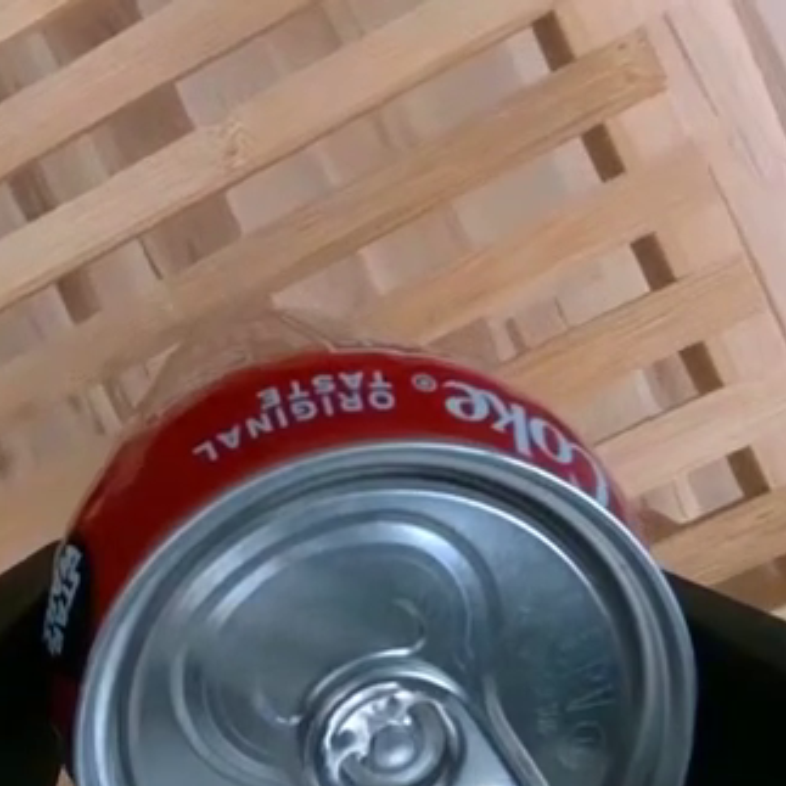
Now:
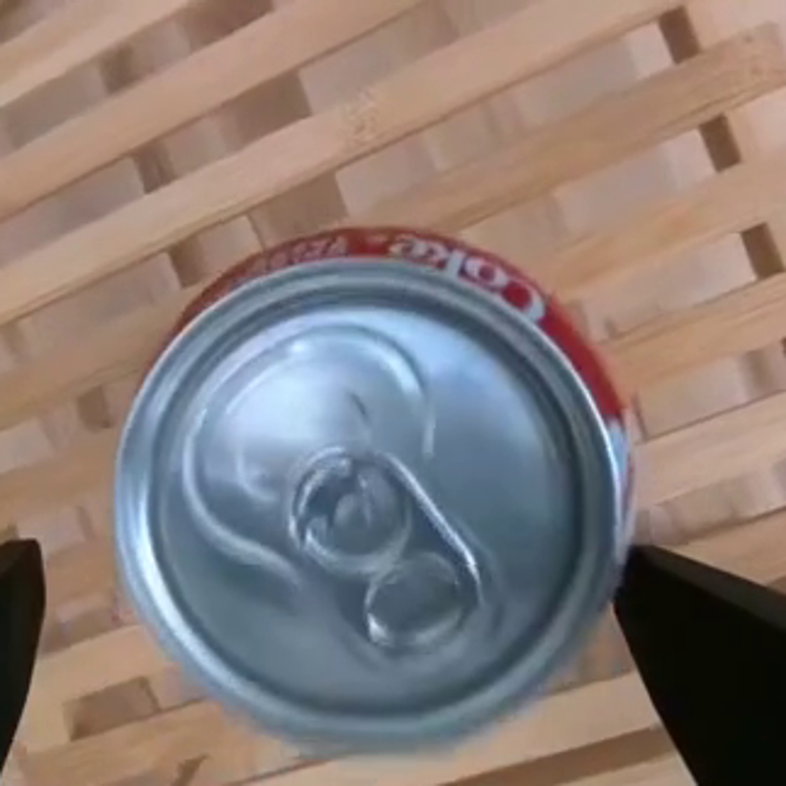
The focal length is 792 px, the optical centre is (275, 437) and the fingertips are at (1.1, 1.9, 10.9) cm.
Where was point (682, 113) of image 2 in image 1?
[565, 122]
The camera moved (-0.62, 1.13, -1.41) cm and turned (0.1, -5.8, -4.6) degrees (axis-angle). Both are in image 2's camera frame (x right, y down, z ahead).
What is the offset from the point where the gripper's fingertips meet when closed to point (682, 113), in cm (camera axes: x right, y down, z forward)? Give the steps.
Match in image 1: (565, 122)
Lens distortion: small, but the point shifts too little to triangulate reliably
Depth ≈ 18.5 cm
Right of the camera ≈ 9.6 cm
Down from the camera ≈ -7.7 cm
Offset = (right, down, depth) − fingertips = (9.6, -7.7, 18.5) − (1.1, 1.9, 10.9) = (8.5, -9.6, 7.6) cm
Is that point where the fingertips would close? no
